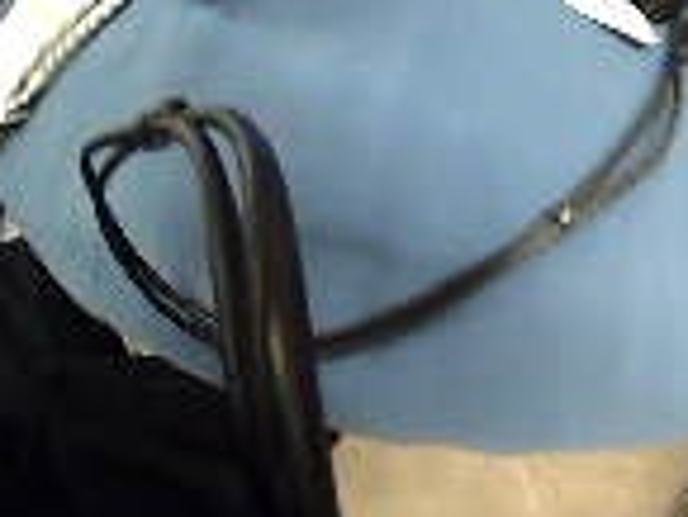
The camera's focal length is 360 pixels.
1. What distance separates pixel column 581, row 215 from pixel column 510, row 377, in cm? Digits only.
7.2
2. In this picture, how far from the camera is pixel column 467, row 45, in cm? Digits only.
13.2
3. How far away from the viewer does pixel column 571, row 78 sit, in cm? Digits only.
11.8
4. In the actual world, pixel column 524, row 396 is how far from pixel column 571, row 78, in cm? Digits only.
13.9
5. What is the distance between the camera and pixel column 628, row 410, in cm? Digits only.
11.4
6. depth from camera for pixel column 510, row 377
Give it in cm. Digits only.
13.0
7. Need depth of pixel column 585, row 353 from the camera. Give it in cm. Digits only.
12.0
